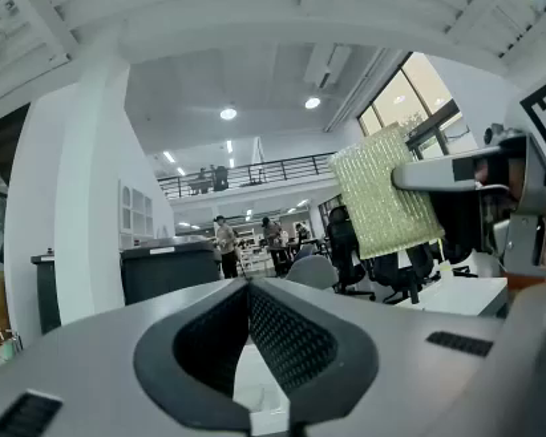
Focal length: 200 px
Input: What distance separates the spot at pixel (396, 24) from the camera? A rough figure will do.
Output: Approx. 1.2 metres
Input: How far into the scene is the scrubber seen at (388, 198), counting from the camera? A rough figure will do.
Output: Approx. 0.2 metres
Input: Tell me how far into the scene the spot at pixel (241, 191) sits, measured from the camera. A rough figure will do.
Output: Approx. 6.4 metres
